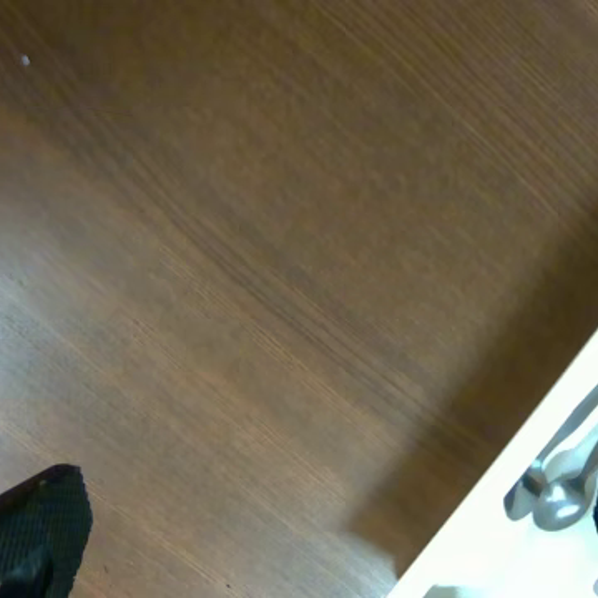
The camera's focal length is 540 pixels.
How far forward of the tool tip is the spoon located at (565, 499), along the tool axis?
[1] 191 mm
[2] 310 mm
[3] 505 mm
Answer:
1
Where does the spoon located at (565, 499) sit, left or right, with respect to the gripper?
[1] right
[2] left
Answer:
1
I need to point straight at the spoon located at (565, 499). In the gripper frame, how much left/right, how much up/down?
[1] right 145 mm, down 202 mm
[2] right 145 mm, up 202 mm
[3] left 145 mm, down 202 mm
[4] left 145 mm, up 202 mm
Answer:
1
